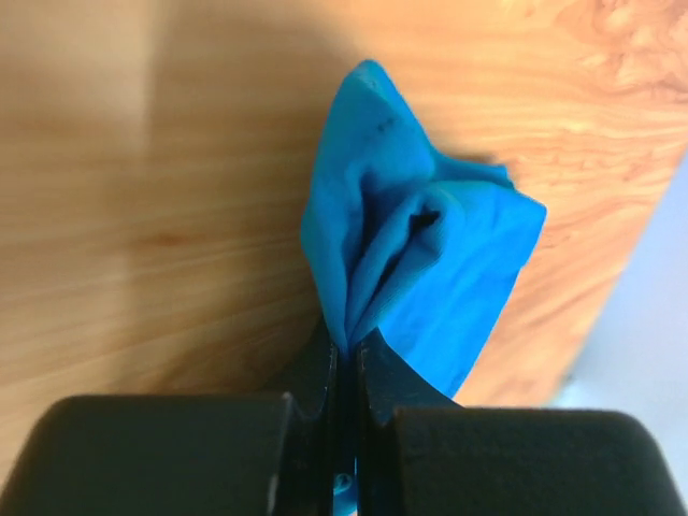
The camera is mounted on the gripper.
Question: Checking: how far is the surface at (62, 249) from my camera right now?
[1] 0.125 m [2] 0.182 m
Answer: [1] 0.125 m

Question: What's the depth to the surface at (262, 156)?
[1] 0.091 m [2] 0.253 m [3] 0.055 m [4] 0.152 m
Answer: [4] 0.152 m

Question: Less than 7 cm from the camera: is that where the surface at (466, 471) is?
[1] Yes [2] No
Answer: [1] Yes

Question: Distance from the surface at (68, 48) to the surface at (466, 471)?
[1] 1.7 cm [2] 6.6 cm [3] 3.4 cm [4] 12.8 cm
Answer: [4] 12.8 cm

